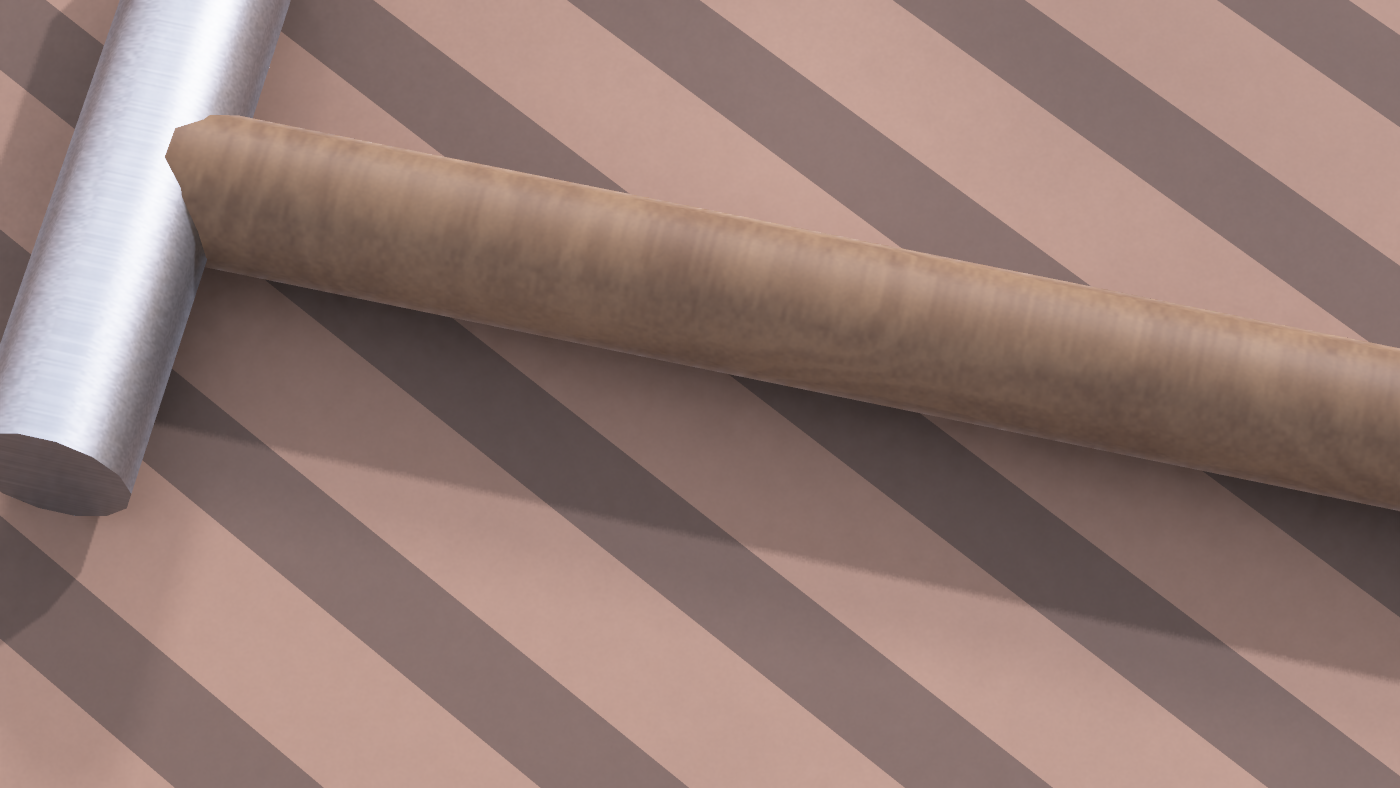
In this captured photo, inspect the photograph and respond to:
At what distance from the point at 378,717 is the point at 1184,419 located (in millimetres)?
132

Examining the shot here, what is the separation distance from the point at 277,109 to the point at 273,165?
3.6cm

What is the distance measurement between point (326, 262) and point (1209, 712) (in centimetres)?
15.5

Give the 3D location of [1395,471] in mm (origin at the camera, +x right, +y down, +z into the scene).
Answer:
(107, 12, 583)

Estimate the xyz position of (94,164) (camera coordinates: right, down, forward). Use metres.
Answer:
(-0.095, -0.036, 0.597)

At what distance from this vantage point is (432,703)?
583 millimetres

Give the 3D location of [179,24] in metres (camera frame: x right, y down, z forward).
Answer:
(-0.083, -0.059, 0.608)

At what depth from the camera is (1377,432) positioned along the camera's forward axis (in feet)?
1.907

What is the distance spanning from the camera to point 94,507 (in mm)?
592

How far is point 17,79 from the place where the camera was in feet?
2.079

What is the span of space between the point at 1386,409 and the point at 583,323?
125mm

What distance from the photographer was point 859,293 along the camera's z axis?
589 millimetres

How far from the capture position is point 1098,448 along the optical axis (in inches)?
23.46

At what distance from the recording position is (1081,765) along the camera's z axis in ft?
1.905

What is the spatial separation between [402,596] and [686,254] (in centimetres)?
6.9

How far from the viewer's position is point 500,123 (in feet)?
2.071

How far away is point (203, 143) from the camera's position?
59.9 centimetres

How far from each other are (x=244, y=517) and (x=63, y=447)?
0.116ft
